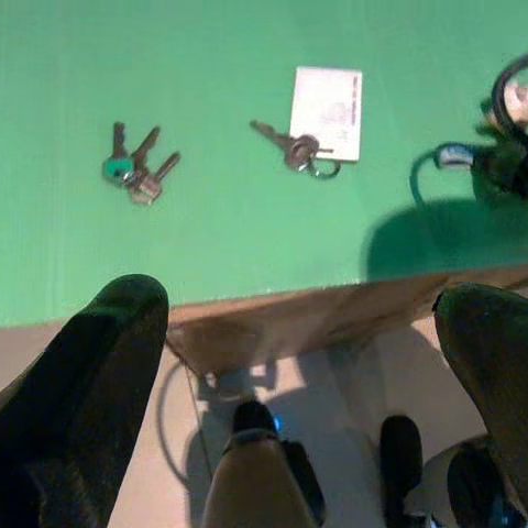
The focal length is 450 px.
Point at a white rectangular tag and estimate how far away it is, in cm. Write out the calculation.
Position in the image: (328, 92)
Opposite edges: (292, 111), (360, 116)
Span in pixels = √((360 - 292)² + (116 - 111)²) = 68 px
True span ≈ 4.9 cm
Depth = focal length × true span / span in pixels = 450 × 4.9 / 68 = 32.4 cm
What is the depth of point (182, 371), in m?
0.732
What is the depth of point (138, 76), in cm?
32.1
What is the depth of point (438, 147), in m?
0.320
